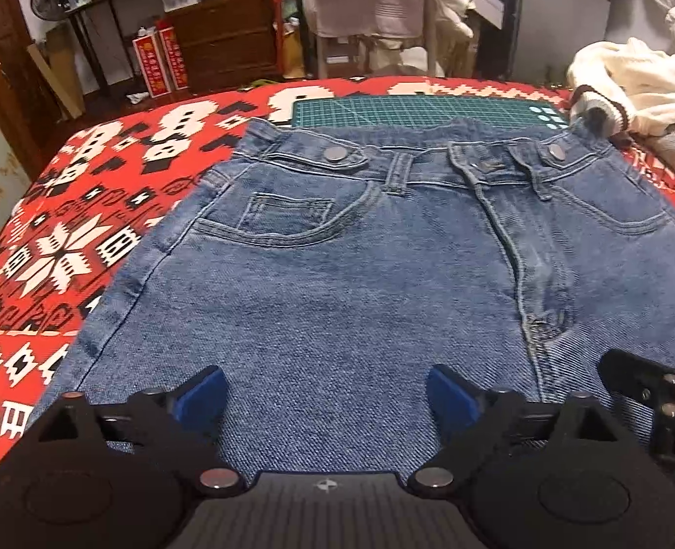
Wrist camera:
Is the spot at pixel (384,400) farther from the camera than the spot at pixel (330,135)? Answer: No
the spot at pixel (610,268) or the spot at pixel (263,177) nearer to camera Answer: The spot at pixel (610,268)
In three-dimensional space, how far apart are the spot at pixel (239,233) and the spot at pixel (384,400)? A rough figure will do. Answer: 0.13 m
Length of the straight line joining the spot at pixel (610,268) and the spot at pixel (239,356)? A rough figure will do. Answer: 0.22 m
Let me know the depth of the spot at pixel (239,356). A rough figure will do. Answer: 0.16 m
